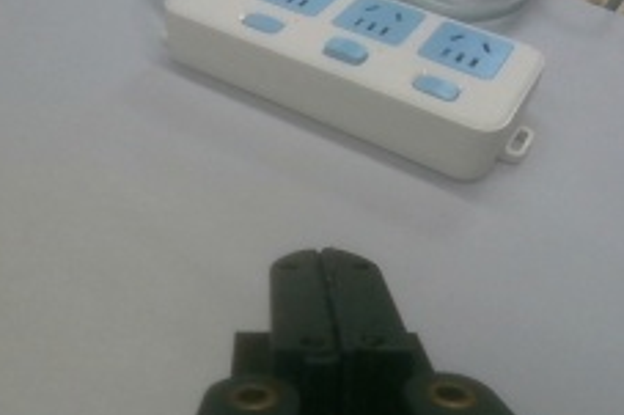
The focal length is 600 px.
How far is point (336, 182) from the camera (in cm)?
24.8
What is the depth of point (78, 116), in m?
0.269
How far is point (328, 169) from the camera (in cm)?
25.3
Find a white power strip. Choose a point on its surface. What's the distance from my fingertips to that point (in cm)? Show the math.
Where the fingertips would meet: pixel (312, 293), depth ≈ 11.2 cm
White power strip: pixel (413, 81), depth ≈ 24.5 cm
Forward = object depth − fingertip depth = 24.5 − 11.2 = 13.3 cm
Right of the fingertips ≈ 5.2 cm
Down from the fingertips ≈ -7.9 cm
Distance = √(forward² + right² + down²) = √(13.3² + 5.2² + (-7.9)²) = 16.3 cm
